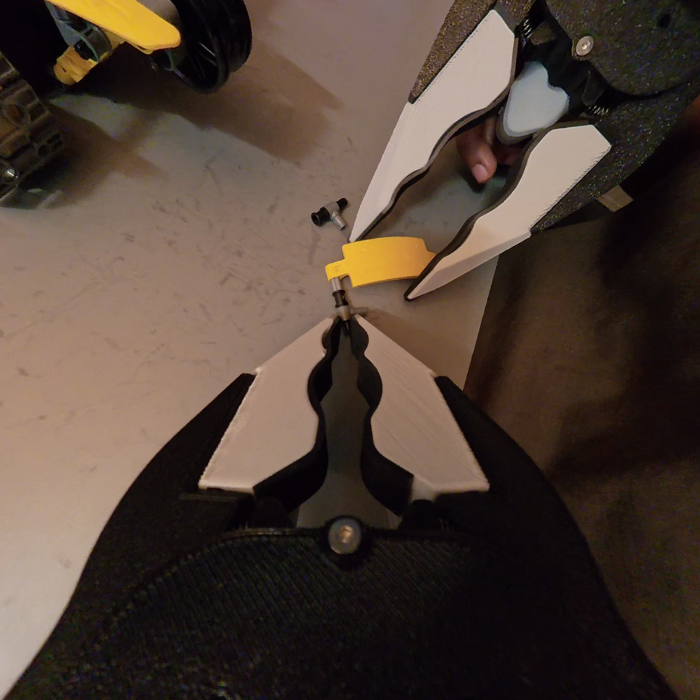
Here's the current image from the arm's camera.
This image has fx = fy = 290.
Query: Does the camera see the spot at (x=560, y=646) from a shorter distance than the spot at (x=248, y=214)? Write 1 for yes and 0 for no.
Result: 1
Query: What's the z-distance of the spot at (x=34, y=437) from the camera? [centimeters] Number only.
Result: 11.0
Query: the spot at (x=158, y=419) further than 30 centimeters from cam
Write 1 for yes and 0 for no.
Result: 0
